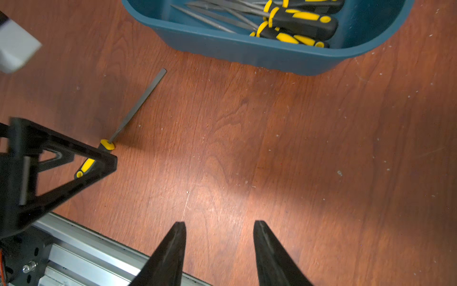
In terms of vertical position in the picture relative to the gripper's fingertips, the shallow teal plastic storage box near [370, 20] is further up.
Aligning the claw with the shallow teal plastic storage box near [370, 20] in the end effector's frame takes 13.5 centimeters to the right and 11.5 centimeters up.
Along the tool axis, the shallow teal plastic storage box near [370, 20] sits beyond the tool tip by 11.6 centimeters.
